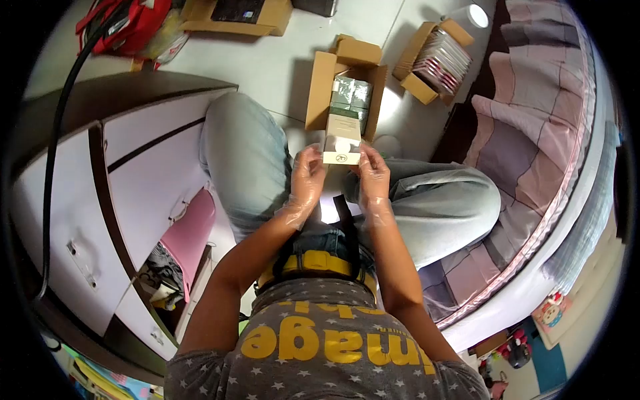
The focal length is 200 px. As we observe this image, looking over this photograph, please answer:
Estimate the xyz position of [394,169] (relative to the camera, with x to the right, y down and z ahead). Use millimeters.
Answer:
(190, -60, 495)

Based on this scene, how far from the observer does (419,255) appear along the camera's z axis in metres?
0.372

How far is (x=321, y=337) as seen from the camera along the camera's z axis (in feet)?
0.567

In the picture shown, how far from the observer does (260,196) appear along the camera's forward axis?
1.301 feet

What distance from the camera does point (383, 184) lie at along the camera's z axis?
36.9 cm

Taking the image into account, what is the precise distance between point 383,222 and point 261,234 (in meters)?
0.225

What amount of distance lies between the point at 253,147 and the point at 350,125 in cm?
20.9

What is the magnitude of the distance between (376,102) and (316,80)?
14.9 centimetres

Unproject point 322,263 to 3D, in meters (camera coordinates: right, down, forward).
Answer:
(0.006, 0.133, 0.368)

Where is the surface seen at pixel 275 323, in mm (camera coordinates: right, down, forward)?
(-47, 142, 185)

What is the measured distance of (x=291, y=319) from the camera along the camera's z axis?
0.625 ft

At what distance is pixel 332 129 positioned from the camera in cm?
39.9

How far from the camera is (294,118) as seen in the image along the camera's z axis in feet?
2.019

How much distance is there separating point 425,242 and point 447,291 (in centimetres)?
15.6

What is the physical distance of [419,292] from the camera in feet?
1.052

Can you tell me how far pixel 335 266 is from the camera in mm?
370

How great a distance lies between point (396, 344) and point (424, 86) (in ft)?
1.851
